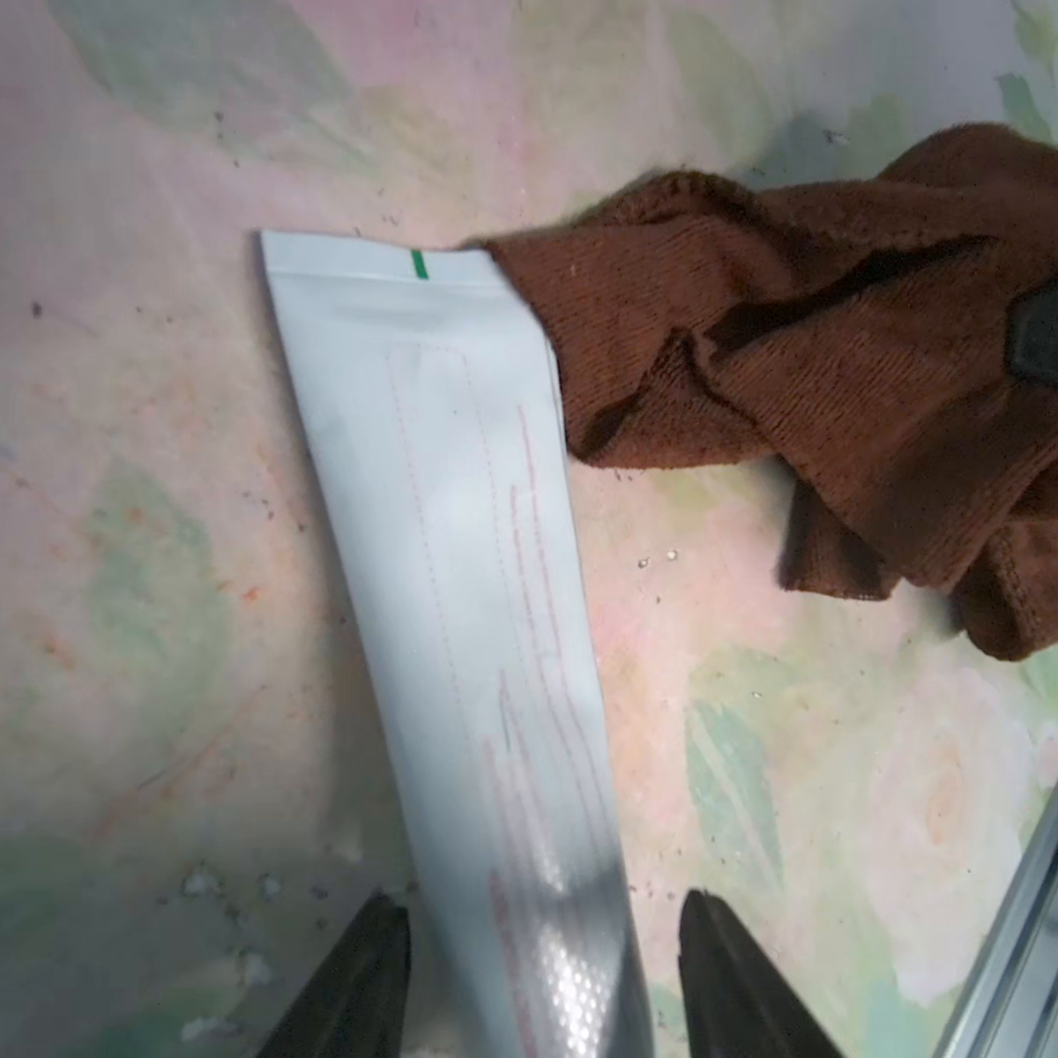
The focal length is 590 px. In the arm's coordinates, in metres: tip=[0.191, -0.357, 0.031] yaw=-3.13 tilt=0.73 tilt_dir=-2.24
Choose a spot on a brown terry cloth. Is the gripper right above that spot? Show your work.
Brown terry cloth: at (793, 321)
Spot straight below the gripper: (544, 899)
Error right in the picture: about 0.063 m
Error up in the picture: about 0.103 m
Picture right, in the arm's axes = (cos(yaw), sin(yaw)) = (cos(-3.13), sin(-3.13)) = (-1.000, -0.012)
Picture up, in the arm's axes = (-sin(yaw), cos(yaw)) = (0.012, -1.000)
Move = error right * picture right + error up * picture up = 0.063 * (-1.000, -0.012) + 0.103 * (0.012, -1.000) = (-0.062, -0.104) m
Target = tip + move = (0.191, -0.357) + (-0.062, -0.104) = (0.129, -0.461) m
Distance to move = sqrt((-0.062)^2 + (-0.104)^2) = 0.121 m
Lined up (within 0.02 m)? 0.121 >= 0.02, so no
